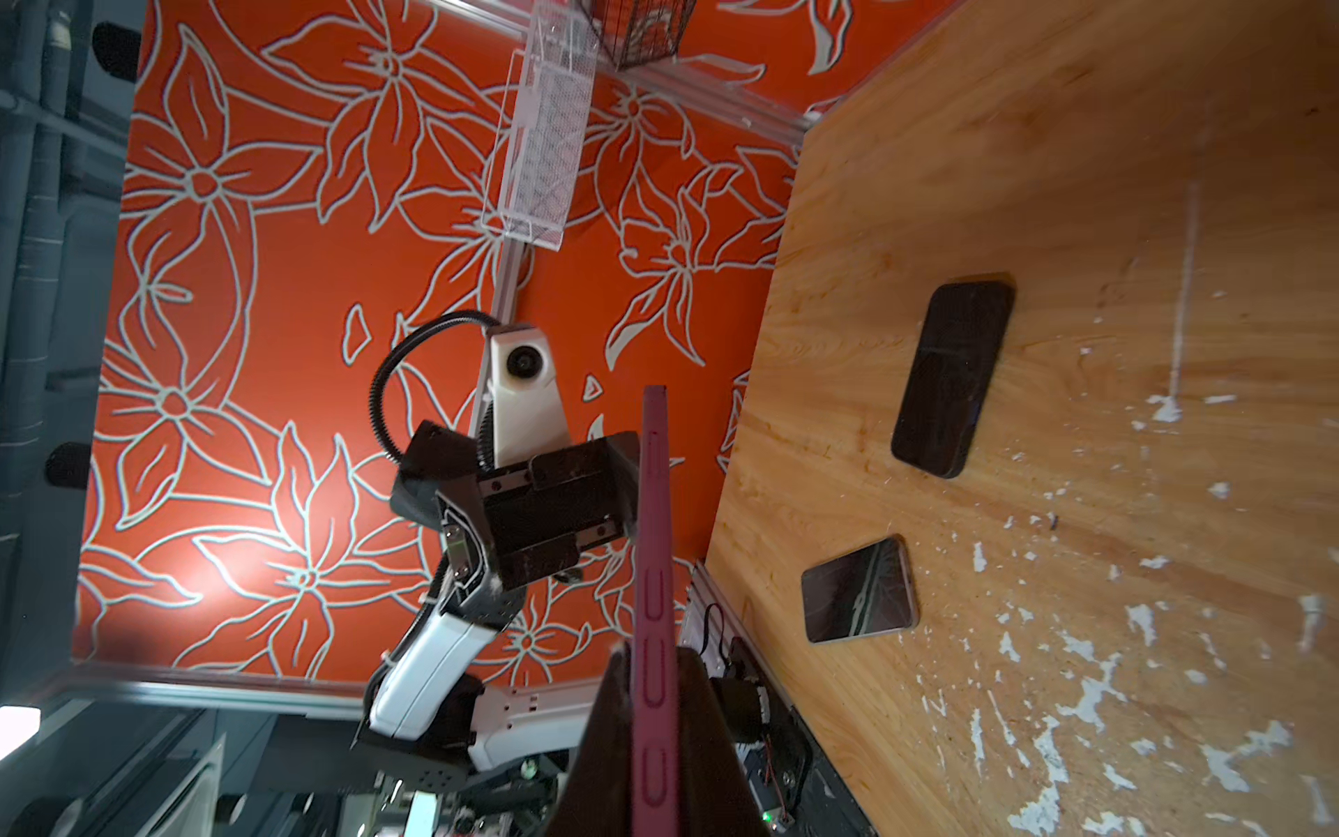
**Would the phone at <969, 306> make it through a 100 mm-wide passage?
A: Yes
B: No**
A: Yes

